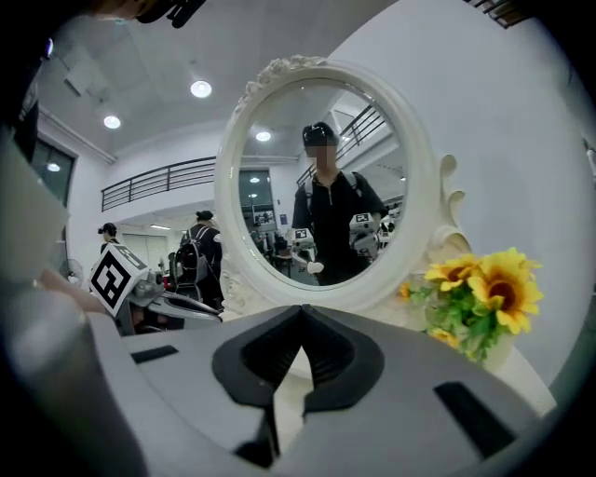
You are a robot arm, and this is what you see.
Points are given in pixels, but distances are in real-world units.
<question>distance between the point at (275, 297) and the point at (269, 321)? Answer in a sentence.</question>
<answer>It comes to 0.264 m.</answer>
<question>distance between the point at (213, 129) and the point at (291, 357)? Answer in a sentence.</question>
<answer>It comes to 5.146 m.</answer>
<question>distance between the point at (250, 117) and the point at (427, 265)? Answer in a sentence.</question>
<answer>It comes to 0.585 m.</answer>
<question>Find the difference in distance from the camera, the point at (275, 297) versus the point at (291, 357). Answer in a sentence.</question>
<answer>I'd say 0.233 m.</answer>
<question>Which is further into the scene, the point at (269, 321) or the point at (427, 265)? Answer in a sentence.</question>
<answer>That would be the point at (427, 265).</answer>
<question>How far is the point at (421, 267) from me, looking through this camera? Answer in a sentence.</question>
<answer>I'd estimate 0.187 m.</answer>
